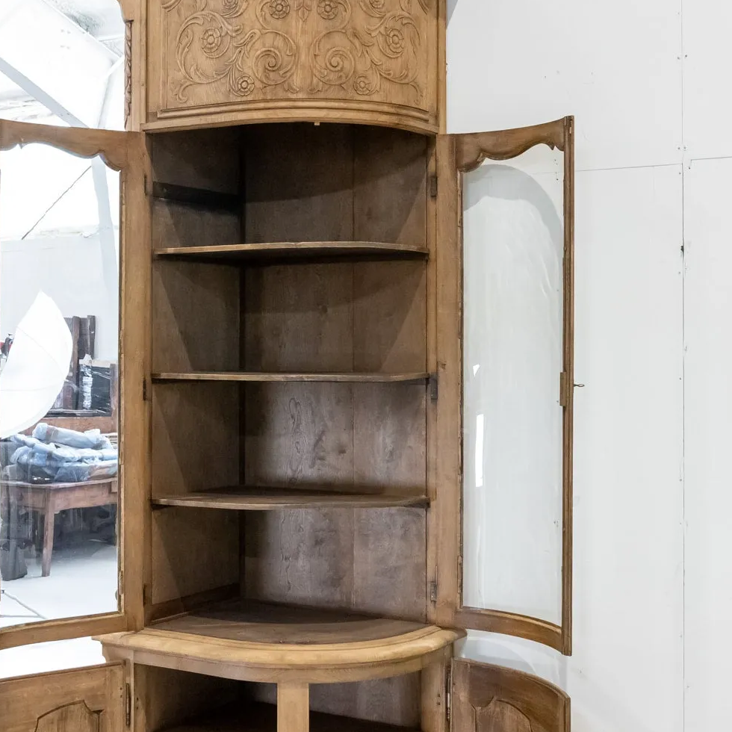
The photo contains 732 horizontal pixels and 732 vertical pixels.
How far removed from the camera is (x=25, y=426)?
11.1 feet

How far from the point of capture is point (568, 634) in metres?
3.19

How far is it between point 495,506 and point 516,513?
8 cm

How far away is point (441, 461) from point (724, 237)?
3.44 ft

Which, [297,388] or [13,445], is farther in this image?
[297,388]

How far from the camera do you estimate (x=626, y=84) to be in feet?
11.3

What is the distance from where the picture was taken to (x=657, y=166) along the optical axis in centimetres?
339

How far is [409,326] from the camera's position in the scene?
3753mm

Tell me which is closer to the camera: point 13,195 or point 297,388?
point 13,195

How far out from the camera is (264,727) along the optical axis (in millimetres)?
3692

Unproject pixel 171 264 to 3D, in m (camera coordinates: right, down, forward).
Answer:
(-0.63, -0.33, 3.75)

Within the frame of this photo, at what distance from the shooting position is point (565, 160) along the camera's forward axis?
3204mm

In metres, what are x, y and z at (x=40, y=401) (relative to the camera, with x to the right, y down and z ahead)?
(-0.97, 0.11, 3.40)

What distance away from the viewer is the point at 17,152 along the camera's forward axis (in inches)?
132

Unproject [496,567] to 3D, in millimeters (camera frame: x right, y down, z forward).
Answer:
(396, 614, 3528)

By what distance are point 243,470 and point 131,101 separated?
1.33 meters

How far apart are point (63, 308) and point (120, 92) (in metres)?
6.77

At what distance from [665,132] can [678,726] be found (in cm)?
169

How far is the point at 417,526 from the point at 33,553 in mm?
1215

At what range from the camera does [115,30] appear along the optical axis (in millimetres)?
9558
